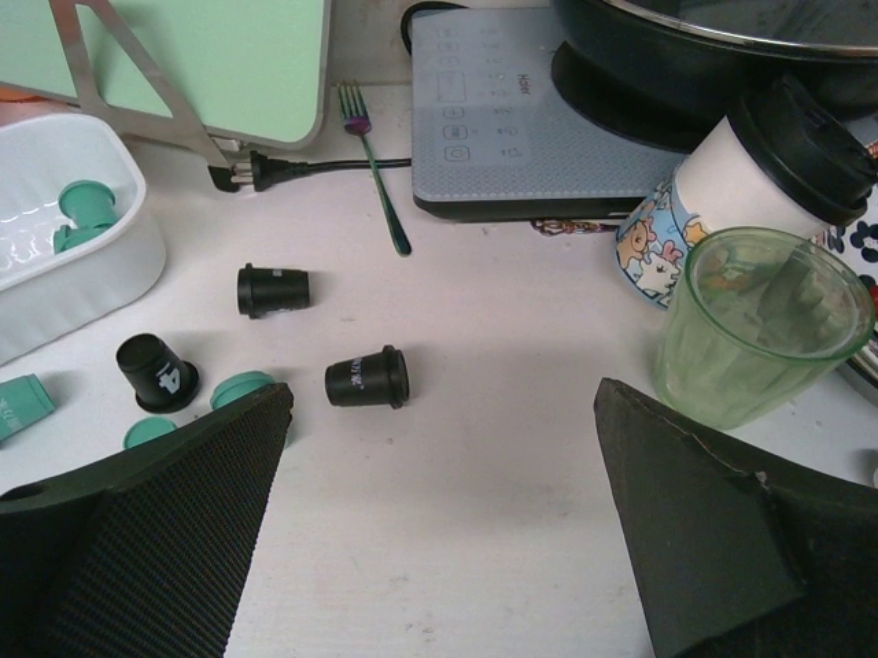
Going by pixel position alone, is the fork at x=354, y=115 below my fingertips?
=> no
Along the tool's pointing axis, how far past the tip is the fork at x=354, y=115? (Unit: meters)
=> 0.378
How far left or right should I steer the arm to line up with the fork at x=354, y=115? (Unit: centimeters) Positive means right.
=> -7.5
